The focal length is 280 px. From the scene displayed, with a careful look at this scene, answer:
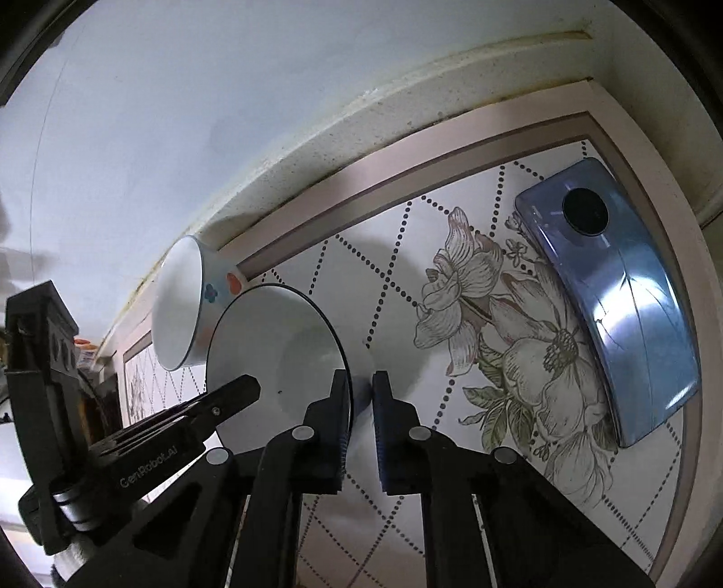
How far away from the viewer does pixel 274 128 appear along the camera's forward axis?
0.161 m

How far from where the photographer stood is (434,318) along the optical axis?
0.497 feet

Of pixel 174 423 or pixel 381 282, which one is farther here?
pixel 381 282

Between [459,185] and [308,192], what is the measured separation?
0.396 feet

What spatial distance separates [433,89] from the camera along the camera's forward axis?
13.7cm

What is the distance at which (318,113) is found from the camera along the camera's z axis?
157 mm

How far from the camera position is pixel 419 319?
15.6cm

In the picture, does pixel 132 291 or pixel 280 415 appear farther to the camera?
pixel 132 291

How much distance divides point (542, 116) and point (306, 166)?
179 millimetres

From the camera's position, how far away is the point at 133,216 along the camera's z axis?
7.39 inches

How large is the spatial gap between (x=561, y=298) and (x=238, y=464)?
15.8 cm

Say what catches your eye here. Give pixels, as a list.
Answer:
- blue phone [619, 290]

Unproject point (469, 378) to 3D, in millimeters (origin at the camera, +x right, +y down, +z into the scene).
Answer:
(58, 38, 137)

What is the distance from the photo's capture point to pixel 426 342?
0.152 meters

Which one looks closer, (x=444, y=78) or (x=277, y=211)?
(x=444, y=78)

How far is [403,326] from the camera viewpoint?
0.160 m

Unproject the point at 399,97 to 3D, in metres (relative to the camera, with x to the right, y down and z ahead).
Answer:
(0.026, -0.137, 0.143)

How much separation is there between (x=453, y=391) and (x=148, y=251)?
0.327 m
